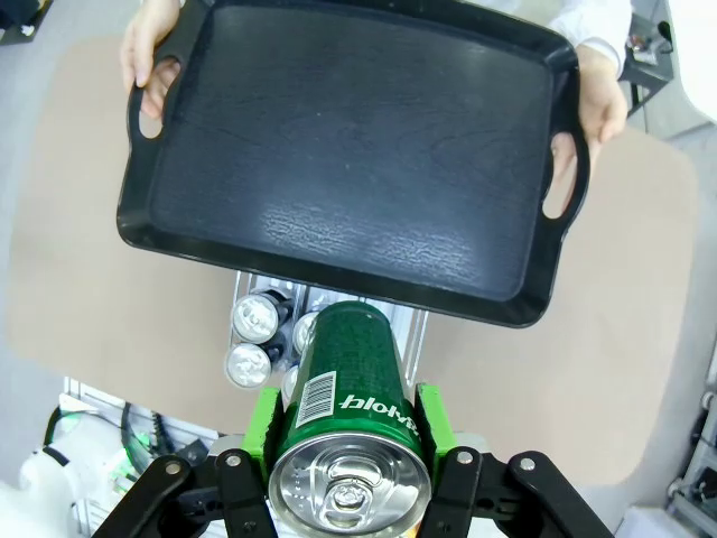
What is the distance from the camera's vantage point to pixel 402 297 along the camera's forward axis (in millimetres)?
337

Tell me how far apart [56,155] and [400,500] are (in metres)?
0.734

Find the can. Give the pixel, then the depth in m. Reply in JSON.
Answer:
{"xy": [350, 393], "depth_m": 0.135}

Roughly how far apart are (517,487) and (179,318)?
1.766ft

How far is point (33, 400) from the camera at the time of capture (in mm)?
1343

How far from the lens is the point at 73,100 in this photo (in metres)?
0.535

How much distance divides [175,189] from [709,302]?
2.115m

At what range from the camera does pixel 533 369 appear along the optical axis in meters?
0.545

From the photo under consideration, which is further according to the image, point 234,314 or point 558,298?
point 558,298

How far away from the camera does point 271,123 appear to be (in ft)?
1.121

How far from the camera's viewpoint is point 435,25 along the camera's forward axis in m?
0.332

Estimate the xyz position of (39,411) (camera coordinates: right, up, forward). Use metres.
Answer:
(-1.418, -0.594, 1.350)

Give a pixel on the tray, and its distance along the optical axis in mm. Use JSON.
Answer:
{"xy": [347, 157], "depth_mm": 343}

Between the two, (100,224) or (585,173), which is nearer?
(585,173)

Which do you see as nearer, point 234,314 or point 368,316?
point 368,316

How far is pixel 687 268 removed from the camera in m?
0.537

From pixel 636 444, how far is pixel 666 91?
167.9 centimetres

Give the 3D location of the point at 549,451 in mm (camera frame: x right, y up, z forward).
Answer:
(297, -270, 551)

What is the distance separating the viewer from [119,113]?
1.757 feet
